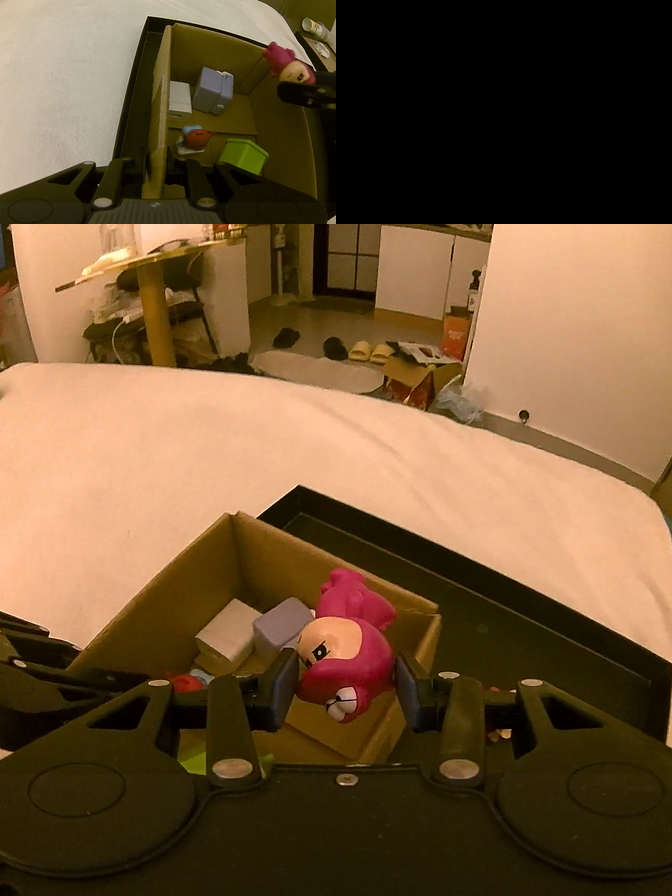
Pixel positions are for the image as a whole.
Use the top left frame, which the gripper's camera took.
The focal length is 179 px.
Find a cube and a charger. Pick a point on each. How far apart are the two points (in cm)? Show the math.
Cube: pixel (244, 159), depth: about 15.1 cm
Charger: pixel (180, 101), depth: about 20.9 cm
Gap across the image: about 8.0 cm
Depth gap = 20.9 - 15.1 = 5.8 cm
Straight-line distance = sqrt(gap across the image^2 + depth gap^2) = sqrt(8.0^2 + 5.8^2) = 9.9 cm
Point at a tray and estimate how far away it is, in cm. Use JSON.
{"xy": [131, 92], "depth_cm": 23.7}
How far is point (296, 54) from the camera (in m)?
0.356
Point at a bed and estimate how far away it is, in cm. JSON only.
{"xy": [51, 64], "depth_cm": 25.3}
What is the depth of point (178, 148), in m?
0.187
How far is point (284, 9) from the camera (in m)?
0.511
